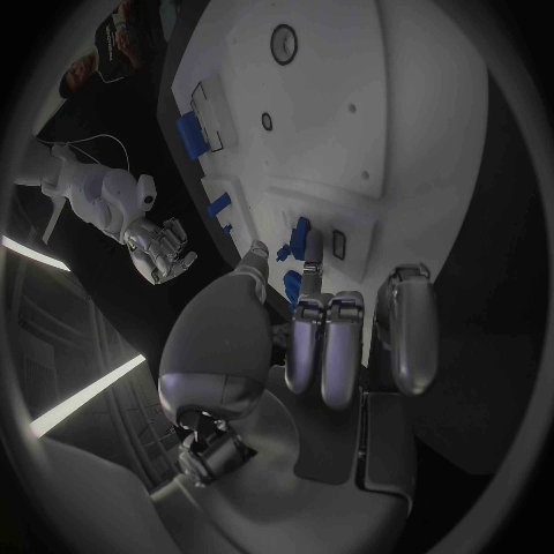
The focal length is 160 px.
- Which is the closer of the two, the spot at pixel x=332, y=122 or the spot at pixel x=268, y=208?
= spot at pixel x=332, y=122
- Give the pixel coordinates of the task board. If something is missing from the image, reply "none".
= x=381, y=128
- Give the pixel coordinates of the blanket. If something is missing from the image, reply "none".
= none
